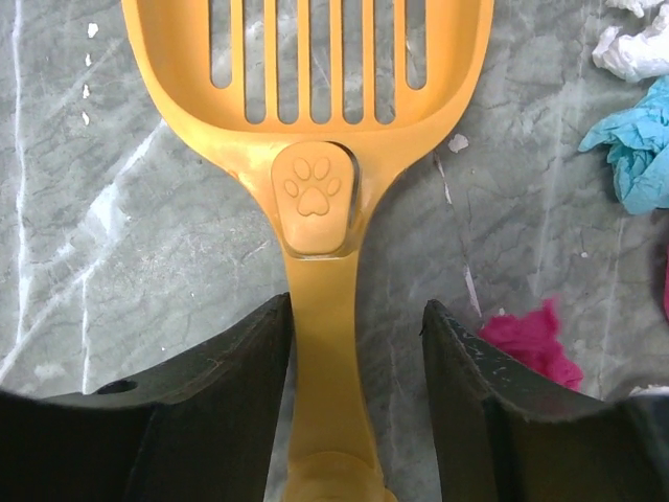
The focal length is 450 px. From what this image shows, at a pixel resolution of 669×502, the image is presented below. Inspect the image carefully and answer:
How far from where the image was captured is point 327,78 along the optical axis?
0.155m

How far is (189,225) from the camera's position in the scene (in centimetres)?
15.6

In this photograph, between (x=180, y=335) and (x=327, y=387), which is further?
(x=180, y=335)

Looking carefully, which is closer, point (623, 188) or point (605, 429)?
point (605, 429)

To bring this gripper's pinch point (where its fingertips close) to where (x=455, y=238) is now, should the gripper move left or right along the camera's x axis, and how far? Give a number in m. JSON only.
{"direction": "right", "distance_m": 0.035}

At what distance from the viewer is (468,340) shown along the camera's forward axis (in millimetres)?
102

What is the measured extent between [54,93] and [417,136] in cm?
12.1

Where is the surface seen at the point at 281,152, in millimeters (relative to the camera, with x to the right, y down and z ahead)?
(-13, -24, 114)

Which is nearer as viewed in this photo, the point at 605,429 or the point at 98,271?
the point at 605,429

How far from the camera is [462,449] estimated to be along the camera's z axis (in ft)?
0.245

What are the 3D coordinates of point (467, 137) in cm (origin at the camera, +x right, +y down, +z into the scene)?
(4.7, -4.0, 15.5)

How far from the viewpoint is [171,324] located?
0.156 meters

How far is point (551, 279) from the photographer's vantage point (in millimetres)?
155

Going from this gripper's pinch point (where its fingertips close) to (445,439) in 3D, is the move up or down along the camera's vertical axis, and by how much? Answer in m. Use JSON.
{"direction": "down", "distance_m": 0.022}

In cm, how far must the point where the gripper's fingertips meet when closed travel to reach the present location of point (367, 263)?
1.6

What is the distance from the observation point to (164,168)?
0.513 feet

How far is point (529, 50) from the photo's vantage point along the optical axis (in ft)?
0.507

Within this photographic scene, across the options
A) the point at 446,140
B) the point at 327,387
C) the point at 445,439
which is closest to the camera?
the point at 445,439

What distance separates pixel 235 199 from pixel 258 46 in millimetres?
52

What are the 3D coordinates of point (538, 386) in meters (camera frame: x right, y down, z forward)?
(0.036, 0.024, 0.076)

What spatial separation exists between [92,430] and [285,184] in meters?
0.075

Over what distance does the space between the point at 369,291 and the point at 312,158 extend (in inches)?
2.33

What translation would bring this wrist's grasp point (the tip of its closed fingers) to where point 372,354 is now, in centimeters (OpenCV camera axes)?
(0.6, 1.7, 0.6)

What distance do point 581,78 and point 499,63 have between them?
0.031 m

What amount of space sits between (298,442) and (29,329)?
3.81 inches

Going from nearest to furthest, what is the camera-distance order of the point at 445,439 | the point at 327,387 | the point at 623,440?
the point at 623,440 → the point at 445,439 → the point at 327,387

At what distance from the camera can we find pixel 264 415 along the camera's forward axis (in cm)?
11.5
